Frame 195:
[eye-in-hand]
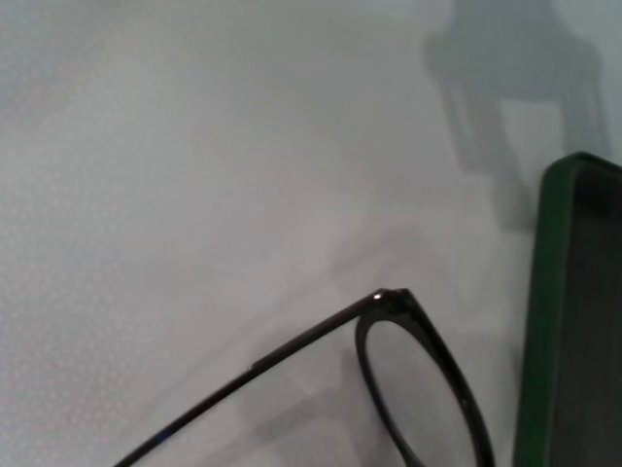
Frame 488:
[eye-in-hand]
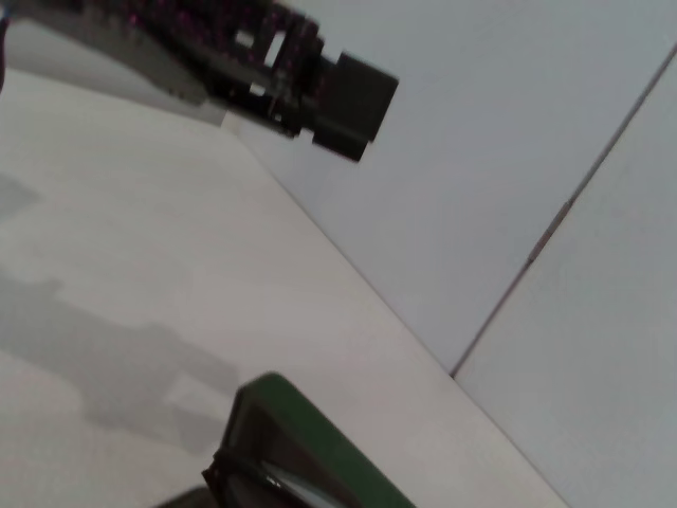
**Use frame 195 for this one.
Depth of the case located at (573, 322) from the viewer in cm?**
The case located at (573, 322) has a depth from the camera of 21.4 cm.

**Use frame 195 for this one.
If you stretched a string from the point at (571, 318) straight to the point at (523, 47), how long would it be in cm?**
The vector from the point at (571, 318) to the point at (523, 47) has a length of 11.3 cm.

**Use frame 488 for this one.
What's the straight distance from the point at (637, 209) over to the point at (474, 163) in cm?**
The direct distance between the point at (637, 209) and the point at (474, 163) works out to 12.1 cm.

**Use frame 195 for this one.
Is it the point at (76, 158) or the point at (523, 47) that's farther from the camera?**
As for the point at (76, 158) and the point at (523, 47), the farther away is the point at (523, 47).

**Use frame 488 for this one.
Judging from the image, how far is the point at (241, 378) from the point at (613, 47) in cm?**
Straight-line distance, the point at (241, 378) to the point at (613, 47): 30.4 cm.

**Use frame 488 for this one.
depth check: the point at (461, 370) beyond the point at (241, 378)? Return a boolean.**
True

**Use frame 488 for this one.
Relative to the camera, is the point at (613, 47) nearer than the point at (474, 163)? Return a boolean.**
True

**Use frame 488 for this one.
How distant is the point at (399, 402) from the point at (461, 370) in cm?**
The point at (399, 402) lies at a distance from the point at (461, 370) of about 7.9 cm.

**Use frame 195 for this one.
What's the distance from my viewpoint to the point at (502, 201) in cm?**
Relative to the camera, the point at (502, 201) sits at a depth of 22.9 cm.

